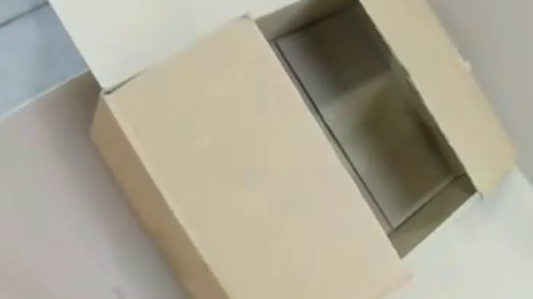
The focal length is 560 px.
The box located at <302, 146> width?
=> about 23.4 cm
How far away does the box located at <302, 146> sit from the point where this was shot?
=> about 40.6 cm
